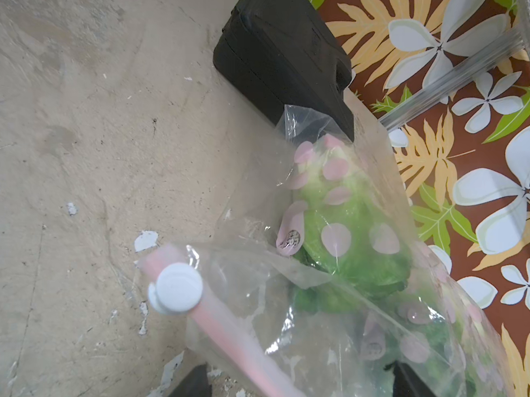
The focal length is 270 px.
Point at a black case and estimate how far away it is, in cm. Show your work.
Pixel: (283, 58)
Opposite edges: (235, 6), (351, 116)
Apparent size = sqrt((351 - 235)^2 + (116 - 6)^2) = 160 px
True size: about 18.2 cm
Distance from the camera = focal length * true size / apparent size = 270 * 18.2 / 160 = 30.7 cm
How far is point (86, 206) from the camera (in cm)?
16.4
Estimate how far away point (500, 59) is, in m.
0.64
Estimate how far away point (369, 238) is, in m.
0.21
